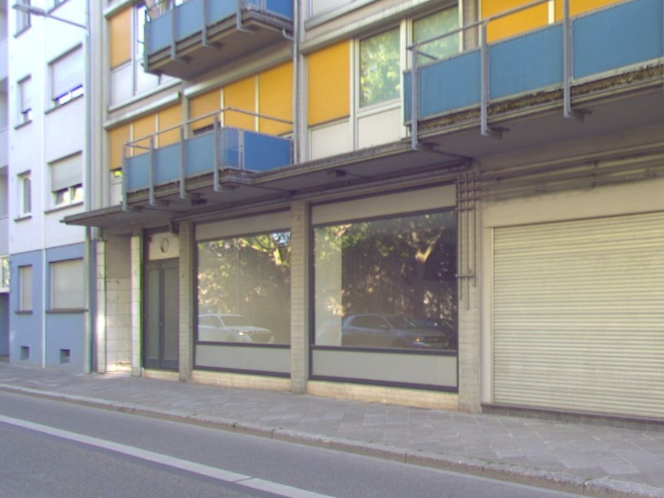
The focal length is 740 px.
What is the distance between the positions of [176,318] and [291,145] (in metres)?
5.32

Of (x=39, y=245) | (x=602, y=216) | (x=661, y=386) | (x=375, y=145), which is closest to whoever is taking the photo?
(x=661, y=386)

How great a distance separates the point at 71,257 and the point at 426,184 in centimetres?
1299

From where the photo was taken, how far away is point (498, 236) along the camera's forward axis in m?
10.1

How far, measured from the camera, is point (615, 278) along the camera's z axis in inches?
342

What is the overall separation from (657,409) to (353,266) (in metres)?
11.8

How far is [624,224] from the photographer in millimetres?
8655

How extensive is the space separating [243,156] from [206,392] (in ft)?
14.9

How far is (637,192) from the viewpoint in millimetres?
8505

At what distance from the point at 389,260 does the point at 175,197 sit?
7562 millimetres

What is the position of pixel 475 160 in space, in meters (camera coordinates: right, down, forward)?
(2.04, -1.22, 10.36)

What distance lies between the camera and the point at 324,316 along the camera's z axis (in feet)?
44.2

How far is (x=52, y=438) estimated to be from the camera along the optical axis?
1015 cm

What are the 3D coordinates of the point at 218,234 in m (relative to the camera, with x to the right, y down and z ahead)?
(-2.28, -0.26, 15.79)

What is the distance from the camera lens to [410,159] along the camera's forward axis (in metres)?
10.5

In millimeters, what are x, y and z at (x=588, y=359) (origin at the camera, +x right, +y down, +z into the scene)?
(3231, 1346, 8870)

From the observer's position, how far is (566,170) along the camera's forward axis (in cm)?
935

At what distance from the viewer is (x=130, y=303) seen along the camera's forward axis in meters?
19.9

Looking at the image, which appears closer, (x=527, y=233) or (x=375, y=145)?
(x=527, y=233)

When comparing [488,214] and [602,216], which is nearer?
[602,216]

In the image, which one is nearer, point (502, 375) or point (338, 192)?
point (502, 375)

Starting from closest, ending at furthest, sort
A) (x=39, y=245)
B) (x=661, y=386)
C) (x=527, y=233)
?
(x=661, y=386), (x=527, y=233), (x=39, y=245)

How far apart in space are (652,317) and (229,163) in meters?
7.42
